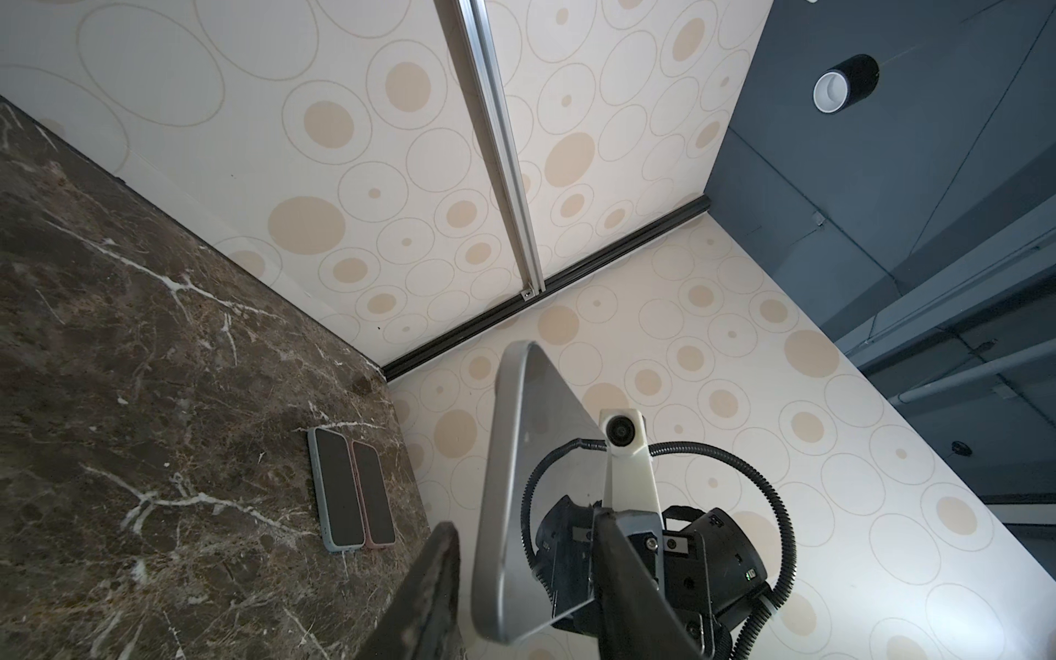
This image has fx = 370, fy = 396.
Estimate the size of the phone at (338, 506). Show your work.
True size ≈ 14.9 cm
Edge pixels: (327, 430), (346, 551)
Size in the image = √((346 − 327)² + (551 − 430)²) = 122 px
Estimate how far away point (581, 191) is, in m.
0.753
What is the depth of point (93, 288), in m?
0.307
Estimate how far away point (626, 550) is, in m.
0.079
